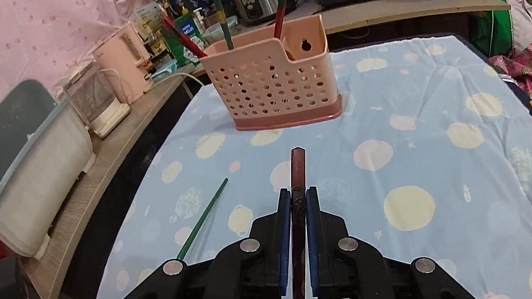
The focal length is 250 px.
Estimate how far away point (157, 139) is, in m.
0.72
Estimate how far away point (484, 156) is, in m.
0.23
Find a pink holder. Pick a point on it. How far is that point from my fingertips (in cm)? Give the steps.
Where the fingertips would meet: at (300, 203), depth ≈ 12.9 cm
Pink holder: at (264, 89), depth ≈ 35.6 cm
Ahead = object depth - fingertip depth = 35.6 - 12.9 = 22.7 cm
Right of the fingertips ≈ -5.0 cm
Down from the fingertips ≈ -10.3 cm
Straight-line distance = sqrt(ahead^2 + right^2 + down^2) = sqrt(22.7^2 + (-5.0)^2 + (-10.3)^2) = 25.4 cm
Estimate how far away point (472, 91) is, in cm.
31.4
